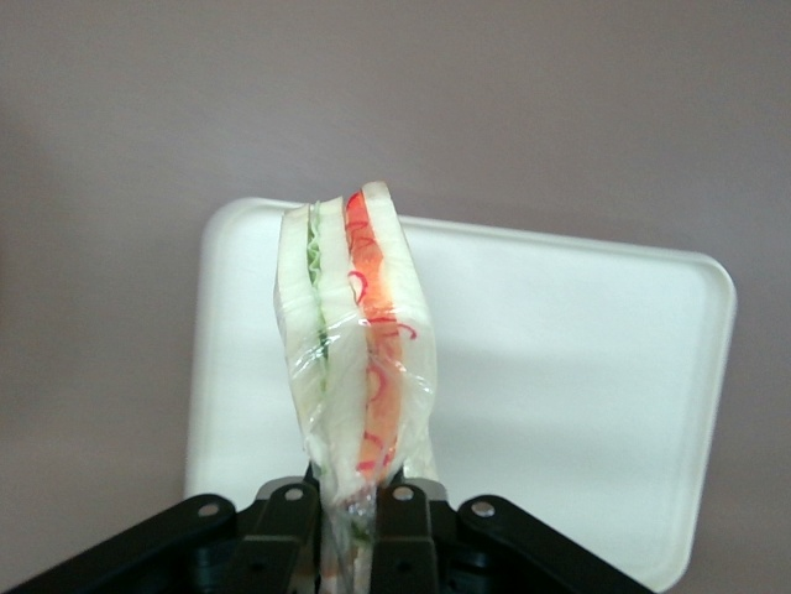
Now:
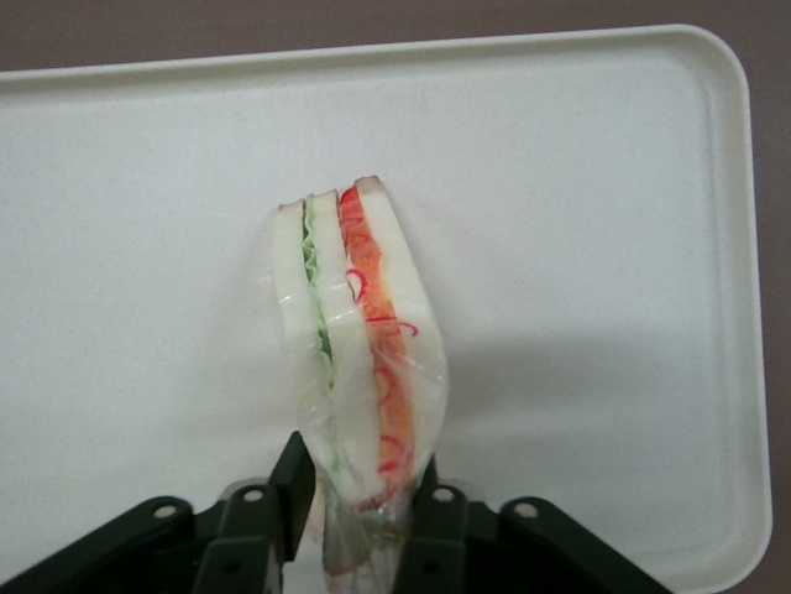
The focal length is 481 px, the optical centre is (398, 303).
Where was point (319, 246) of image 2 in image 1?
moved
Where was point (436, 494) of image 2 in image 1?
on the gripper
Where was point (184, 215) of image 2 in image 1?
hidden
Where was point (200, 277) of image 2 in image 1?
hidden
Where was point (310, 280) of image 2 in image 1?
moved
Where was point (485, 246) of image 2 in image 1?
[559, 360]
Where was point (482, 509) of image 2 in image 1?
on the gripper
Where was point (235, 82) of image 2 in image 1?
[436, 229]
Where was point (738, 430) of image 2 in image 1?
[683, 502]
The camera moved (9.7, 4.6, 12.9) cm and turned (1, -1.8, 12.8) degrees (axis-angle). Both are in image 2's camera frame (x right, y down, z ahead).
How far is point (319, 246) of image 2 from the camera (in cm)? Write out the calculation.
In image 1: it moved, so can't triangulate
Depth by eye ≈ 18.2 cm
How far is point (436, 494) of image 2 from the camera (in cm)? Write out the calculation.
In image 1: it moves with the camera, so can't triangulate
Depth by eye ≈ 11.7 cm
